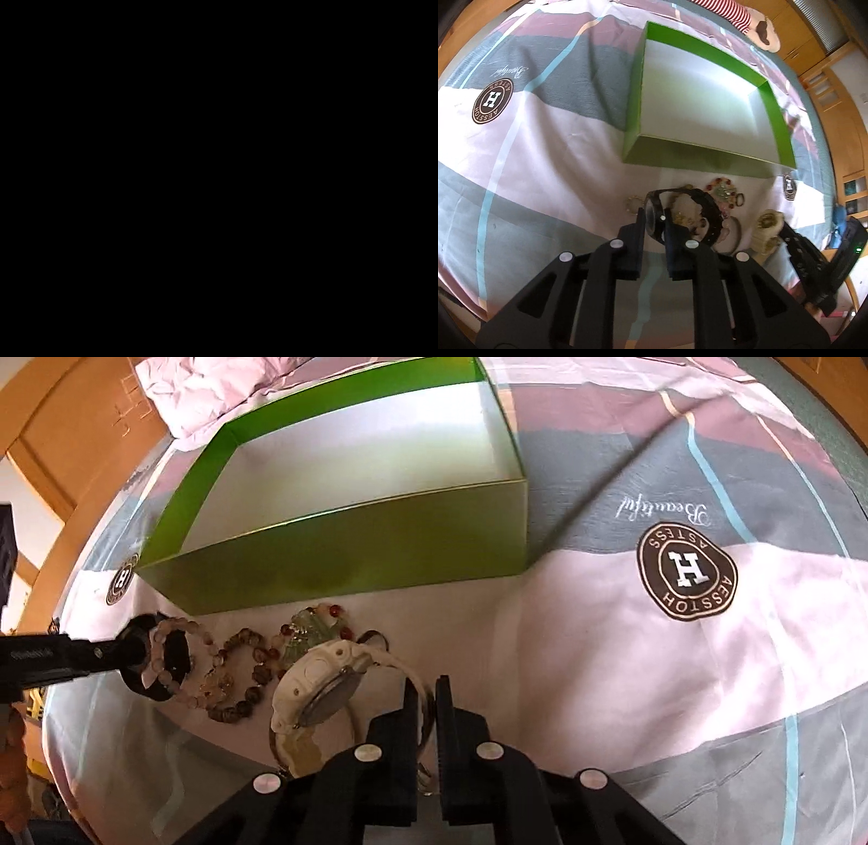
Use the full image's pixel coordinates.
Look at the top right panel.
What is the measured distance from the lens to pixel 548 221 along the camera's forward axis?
14.0cm

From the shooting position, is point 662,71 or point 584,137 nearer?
point 584,137

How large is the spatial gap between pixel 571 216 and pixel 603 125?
10.9 cm

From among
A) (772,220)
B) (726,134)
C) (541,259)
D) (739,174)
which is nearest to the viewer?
(541,259)

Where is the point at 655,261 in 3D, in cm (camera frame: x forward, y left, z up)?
(16.5, -0.3, -10.1)

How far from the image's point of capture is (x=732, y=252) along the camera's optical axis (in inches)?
8.08

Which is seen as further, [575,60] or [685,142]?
[575,60]

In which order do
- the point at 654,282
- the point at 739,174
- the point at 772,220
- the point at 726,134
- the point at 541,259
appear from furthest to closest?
the point at 726,134 > the point at 739,174 > the point at 772,220 > the point at 654,282 > the point at 541,259

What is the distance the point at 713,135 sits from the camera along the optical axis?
24.3 centimetres

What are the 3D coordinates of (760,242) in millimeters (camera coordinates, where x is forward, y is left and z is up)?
(180, -152, -101)

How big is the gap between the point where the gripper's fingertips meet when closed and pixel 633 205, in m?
0.050

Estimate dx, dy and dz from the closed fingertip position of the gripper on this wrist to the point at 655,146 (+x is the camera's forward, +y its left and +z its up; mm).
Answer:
(8, -2, 55)

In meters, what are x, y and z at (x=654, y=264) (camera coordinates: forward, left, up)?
(0.164, -0.002, -0.104)

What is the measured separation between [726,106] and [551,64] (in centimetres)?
31.4

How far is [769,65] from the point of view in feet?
1.671

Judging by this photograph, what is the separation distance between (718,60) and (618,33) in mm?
200

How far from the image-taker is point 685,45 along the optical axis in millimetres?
213

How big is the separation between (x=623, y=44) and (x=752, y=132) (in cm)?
30.5

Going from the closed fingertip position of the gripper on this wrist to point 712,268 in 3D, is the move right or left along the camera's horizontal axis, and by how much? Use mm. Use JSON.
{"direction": "right", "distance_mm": 26}

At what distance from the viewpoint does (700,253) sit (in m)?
0.070

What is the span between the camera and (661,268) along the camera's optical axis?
0.540 ft

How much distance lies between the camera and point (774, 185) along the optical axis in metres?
0.274

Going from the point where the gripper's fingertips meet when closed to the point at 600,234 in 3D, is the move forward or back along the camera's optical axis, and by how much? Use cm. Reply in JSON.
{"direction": "forward", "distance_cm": 2.5}

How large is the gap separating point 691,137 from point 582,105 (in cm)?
15.3

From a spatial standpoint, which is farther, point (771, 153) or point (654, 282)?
point (771, 153)

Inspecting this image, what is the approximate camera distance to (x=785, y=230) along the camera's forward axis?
6.52 inches

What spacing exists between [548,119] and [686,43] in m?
0.237
